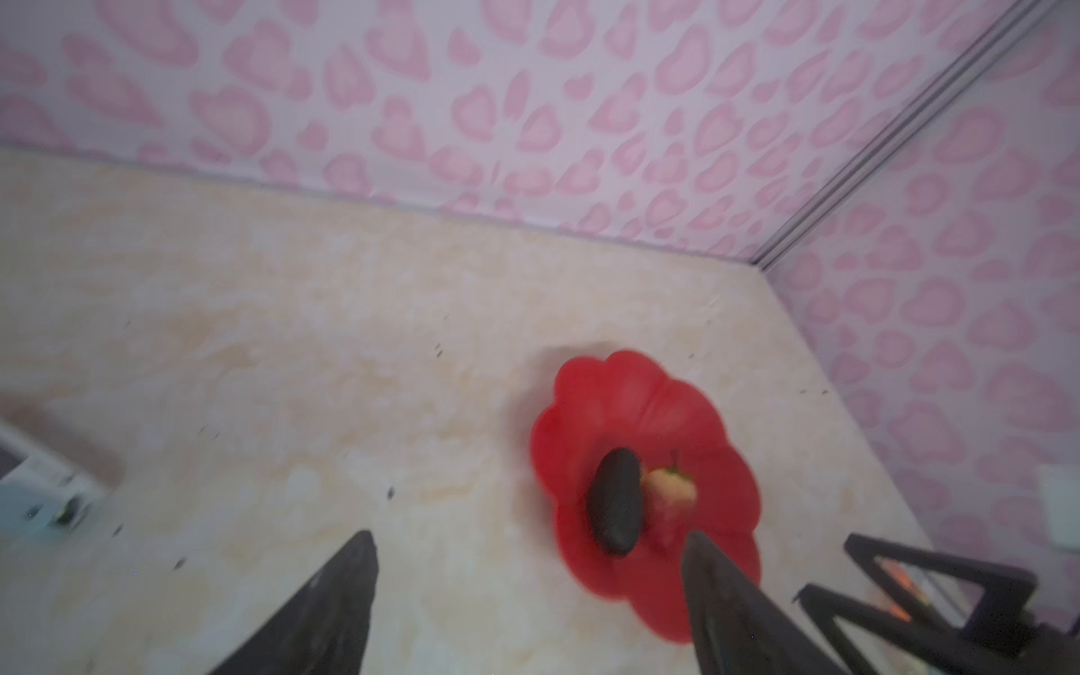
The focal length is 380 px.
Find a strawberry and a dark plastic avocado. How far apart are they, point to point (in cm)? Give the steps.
Strawberry: at (669, 488), depth ≈ 36.3 cm
Dark plastic avocado: at (613, 502), depth ≈ 34.0 cm
Offset in the image plane ≈ 5.9 cm
Depth offset = 36.3 − 34.0 = 2.3 cm
Straight-line distance = √(offset in the image plane² + depth offset²) = √(5.9² + 2.3²) = 6.3 cm
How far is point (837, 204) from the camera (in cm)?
68.4
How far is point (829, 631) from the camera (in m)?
0.200
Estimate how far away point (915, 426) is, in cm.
58.9
